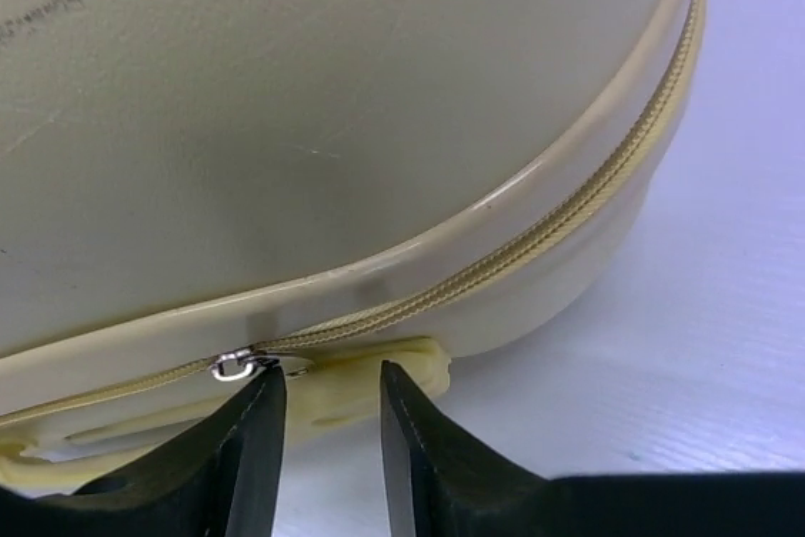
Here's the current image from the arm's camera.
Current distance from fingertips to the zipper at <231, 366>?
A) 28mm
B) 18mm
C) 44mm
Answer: A) 28mm
